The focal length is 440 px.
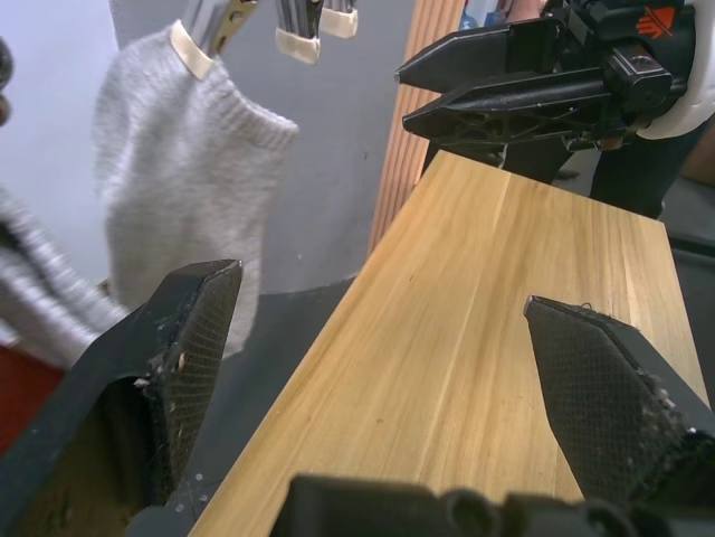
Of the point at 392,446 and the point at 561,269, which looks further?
the point at 561,269

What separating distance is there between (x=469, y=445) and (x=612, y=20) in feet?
0.784

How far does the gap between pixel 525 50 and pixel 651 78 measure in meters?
0.064

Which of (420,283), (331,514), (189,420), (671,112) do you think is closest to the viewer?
(331,514)

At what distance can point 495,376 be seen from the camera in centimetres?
32.2

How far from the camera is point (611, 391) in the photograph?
0.239ft

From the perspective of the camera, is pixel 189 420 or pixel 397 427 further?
pixel 397 427

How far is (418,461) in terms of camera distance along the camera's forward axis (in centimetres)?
27.3

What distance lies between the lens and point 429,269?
0.403 m

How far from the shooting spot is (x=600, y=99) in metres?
0.152

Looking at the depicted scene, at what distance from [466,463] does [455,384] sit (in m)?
0.058

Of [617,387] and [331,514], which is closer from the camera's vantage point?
[331,514]

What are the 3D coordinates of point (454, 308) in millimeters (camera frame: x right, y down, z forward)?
(83, 34, 369)

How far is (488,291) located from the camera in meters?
0.386

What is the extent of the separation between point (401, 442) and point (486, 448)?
54 millimetres

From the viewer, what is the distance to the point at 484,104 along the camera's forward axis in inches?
6.03

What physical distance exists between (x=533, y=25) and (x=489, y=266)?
25.4cm

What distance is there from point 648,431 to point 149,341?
0.075 metres

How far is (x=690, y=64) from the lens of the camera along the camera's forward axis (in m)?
0.152

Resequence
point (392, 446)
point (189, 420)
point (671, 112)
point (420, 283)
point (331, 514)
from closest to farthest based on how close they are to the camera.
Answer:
1. point (331, 514)
2. point (189, 420)
3. point (671, 112)
4. point (392, 446)
5. point (420, 283)

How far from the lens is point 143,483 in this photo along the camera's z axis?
2.59 inches

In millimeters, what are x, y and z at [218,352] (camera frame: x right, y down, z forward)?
(-27, 17, 86)

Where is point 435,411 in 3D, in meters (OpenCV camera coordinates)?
(0.054, 0.097, 0.300)
